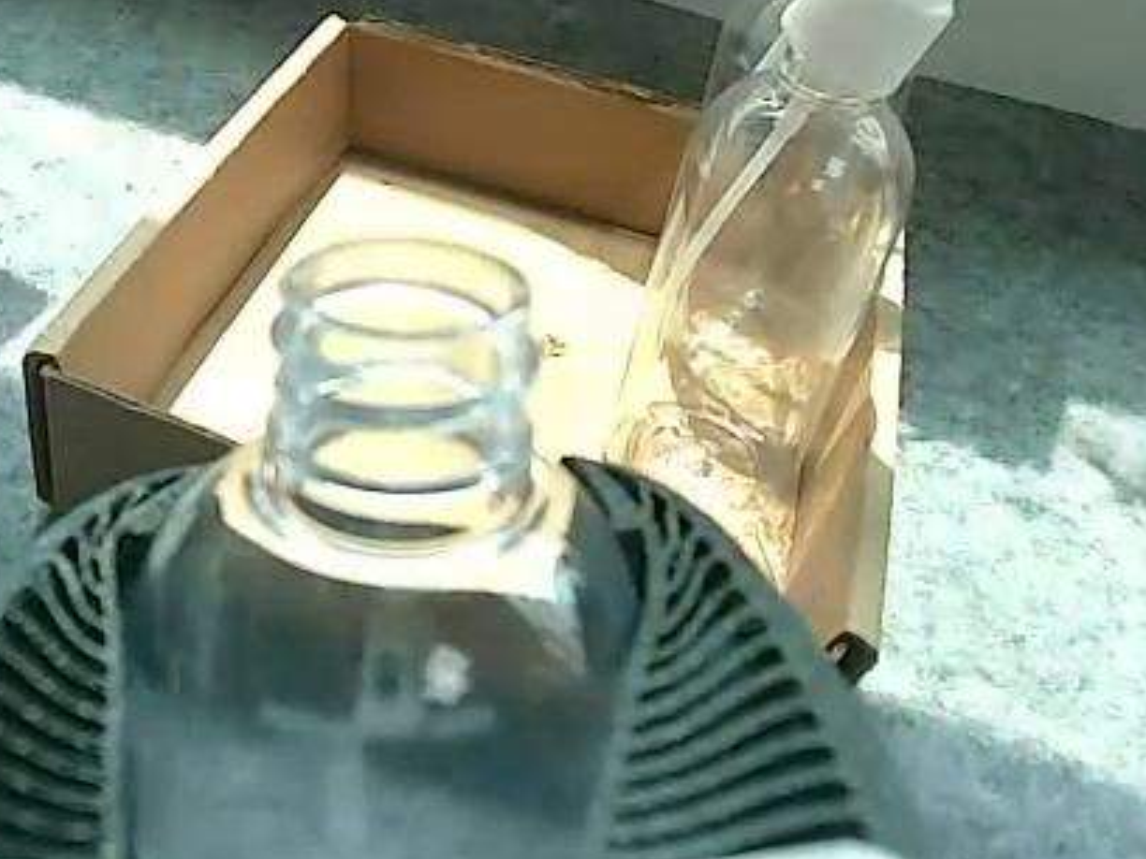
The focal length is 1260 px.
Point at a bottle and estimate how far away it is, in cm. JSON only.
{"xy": [380, 610], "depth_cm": 9.9}
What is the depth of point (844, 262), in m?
0.231
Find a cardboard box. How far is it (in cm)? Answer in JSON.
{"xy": [391, 130], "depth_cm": 35.1}
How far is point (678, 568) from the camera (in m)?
0.103
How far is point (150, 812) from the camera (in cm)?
9.0
